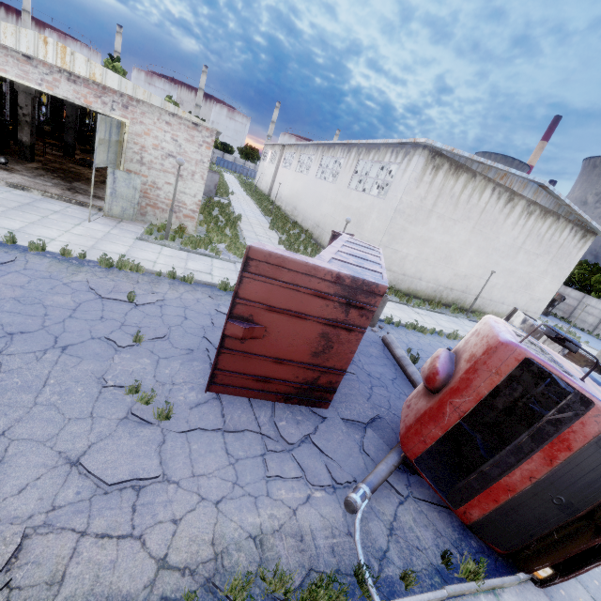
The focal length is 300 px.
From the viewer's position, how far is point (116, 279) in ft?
28.7

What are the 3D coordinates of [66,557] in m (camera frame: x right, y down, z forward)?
(-2.49, 2.73, 3.19)

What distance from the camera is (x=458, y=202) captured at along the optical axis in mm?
17281

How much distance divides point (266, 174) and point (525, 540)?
54.8 metres

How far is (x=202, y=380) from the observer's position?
615cm

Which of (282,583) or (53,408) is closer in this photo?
(282,583)

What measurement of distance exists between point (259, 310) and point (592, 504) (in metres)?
5.56

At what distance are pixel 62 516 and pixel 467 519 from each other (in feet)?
19.1

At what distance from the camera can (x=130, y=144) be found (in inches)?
516

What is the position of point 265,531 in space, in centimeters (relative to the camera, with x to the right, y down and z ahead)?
(-48, 313, 409)

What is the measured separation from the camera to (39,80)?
1150 cm

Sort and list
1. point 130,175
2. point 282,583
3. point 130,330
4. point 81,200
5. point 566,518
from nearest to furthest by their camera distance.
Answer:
point 282,583, point 566,518, point 130,330, point 130,175, point 81,200

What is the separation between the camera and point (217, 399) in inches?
228

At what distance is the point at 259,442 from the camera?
17.5 ft

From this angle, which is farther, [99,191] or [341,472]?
[99,191]

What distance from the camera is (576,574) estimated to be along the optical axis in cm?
433

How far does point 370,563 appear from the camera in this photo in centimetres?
417

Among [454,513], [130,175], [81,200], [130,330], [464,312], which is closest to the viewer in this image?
[454,513]

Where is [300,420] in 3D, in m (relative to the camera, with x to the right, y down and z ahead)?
(0.01, 2.45, 6.14)

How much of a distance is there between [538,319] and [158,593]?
3681cm

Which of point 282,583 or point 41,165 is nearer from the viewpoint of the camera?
point 282,583

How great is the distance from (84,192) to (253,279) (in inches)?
599

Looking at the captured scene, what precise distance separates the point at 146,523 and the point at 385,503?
3700 millimetres
